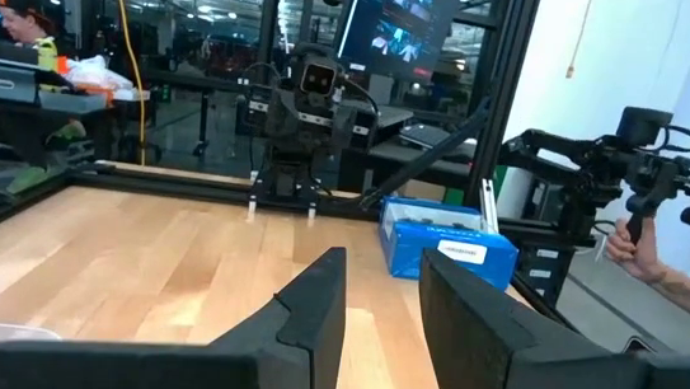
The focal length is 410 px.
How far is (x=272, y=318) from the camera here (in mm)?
67

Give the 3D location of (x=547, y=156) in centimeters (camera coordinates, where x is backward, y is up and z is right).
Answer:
(-93.1, 8.5, 46.0)

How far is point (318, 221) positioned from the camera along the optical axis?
73.2 centimetres

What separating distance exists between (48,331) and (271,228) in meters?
0.348

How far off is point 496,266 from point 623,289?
2.967 metres

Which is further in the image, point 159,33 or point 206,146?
point 206,146

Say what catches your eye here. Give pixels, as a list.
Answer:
- blue box (446, 242)

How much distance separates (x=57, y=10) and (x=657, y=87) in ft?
13.956

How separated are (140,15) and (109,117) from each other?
5.495 feet

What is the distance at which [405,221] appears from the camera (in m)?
0.598

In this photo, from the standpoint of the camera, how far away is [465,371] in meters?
0.074

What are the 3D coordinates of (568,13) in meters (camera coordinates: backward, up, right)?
(-2.698, 1.203, 1.485)

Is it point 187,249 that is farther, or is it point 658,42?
point 658,42

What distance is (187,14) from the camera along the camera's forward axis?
3.287m

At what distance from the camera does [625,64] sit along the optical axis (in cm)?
272.6

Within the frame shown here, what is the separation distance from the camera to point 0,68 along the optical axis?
62.27 inches

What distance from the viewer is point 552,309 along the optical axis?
1.811 ft

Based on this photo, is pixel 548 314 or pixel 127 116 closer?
pixel 548 314
